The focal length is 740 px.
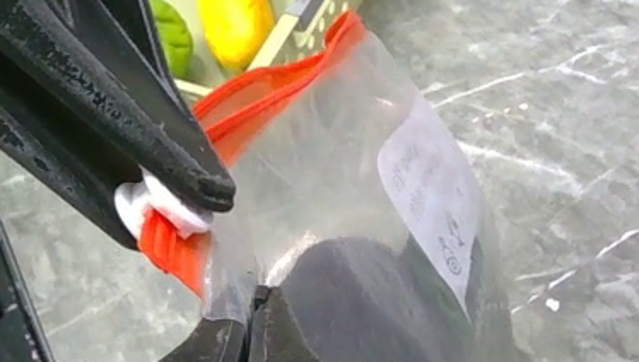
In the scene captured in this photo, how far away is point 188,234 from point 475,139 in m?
0.353

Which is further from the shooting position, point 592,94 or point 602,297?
point 592,94

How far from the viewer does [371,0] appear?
1.735 feet

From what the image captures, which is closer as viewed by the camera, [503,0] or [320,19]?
[320,19]

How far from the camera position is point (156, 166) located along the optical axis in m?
0.120

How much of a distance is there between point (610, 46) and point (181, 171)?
409 mm

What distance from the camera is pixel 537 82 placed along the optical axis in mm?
465

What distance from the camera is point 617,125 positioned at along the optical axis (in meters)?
0.438

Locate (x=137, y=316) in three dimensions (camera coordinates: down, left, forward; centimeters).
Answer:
(8.2, 11.0, 43.9)

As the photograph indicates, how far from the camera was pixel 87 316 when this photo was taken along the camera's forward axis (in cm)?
44.6

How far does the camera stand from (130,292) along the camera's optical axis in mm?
448

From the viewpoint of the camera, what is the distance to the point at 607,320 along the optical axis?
1.254ft

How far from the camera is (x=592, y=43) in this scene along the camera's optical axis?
0.471m

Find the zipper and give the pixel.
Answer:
[263,91]

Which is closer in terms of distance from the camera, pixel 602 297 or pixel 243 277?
pixel 243 277

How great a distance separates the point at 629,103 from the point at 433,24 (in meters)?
0.136

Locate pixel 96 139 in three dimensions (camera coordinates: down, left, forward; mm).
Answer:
(-7, 38, 124)

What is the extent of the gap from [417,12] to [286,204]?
35.7 centimetres
